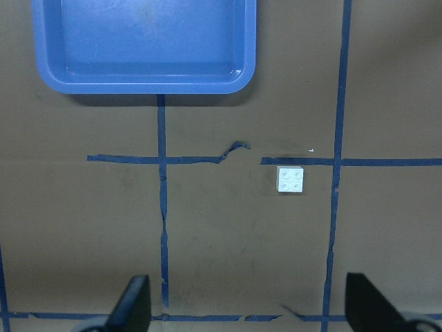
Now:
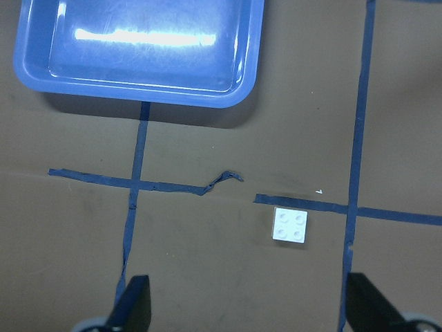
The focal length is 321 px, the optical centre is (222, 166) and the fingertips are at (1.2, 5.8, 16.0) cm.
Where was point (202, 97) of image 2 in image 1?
[210, 85]
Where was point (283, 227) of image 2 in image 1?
[286, 182]
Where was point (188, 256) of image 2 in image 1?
[213, 210]
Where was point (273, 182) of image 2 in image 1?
[274, 147]
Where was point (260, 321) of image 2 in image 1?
[272, 249]
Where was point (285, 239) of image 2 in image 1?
[288, 191]
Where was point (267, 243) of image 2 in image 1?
[273, 194]
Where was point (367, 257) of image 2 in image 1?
[349, 196]
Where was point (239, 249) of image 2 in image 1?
[252, 200]
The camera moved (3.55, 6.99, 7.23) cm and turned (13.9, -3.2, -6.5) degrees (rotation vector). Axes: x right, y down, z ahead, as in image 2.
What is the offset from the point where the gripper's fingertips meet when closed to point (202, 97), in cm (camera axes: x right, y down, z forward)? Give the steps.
Same point in image 1: (210, 85)
Lens distortion: small
Without the rotation = (210, 85) rotated by (-13.9, 3.2, 6.5) degrees = (233, 165)
Shift in y = 165 − 97 = 68 px
Pixels from centre = 165 − 166 = -1 px
Depth = (focal length × move down − pixels from centre × move ahead) ÷ shift = (321 × 6.99 − (-1) × 7.23) ÷ 68 = (2243.79 − (-7.23)) ÷ 68 = 2251.02 ÷ 68 = 33.1 cm
Right of the camera = (x − centre x) × depth ÷ focal length = (202 − 222) × 33.1 ÷ 321 = -2.1 cm
Down from the camera = (y − centre y) × depth ÷ focal length = (97 − 166) × 33.1 ÷ 321 = -7.1 cm
From the fingertips = (right, down, depth) − fingertips = (-2.1, -7.1, 33.1) − (1.2, 5.8, 16.0) = (-3.3, -12.9, 17.1) cm
Would the fingertips close on that exact spot? no
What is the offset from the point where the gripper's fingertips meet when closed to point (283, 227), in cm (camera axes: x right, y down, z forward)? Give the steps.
Same point in image 1: (286, 182)
Lens distortion: small
Without the rotation = (286, 182) rotated by (-13.9, 3.2, 6.5) degrees = (301, 272)
Shift in y = 272 − 227 = 45 px
Pixels from centre = 272 − 166 = 106 px
Depth = (focal length × move down − pixels from centre × move ahead) ÷ shift = (321 × 6.99 − 106 × 7.23) ÷ 45 = (2243.79 − 766.38) ÷ 45 = 1477.41 ÷ 45 = 32.8 cm
Right of the camera = (x − centre x) × depth ÷ focal length = (283 − 222) × 32.8 ÷ 321 = 6.2 cm
Down from the camera = (y − centre y) × depth ÷ focal length = (227 − 166) × 32.8 ÷ 321 = 6.2 cm
From the fingertips = (right, down, depth) − fingertips = (6.2, 6.2, 32.8) − (1.2, 5.8, 16.0) = (5.0, 0.4, 16.8) cm
Would the fingertips close on that exact spot? no
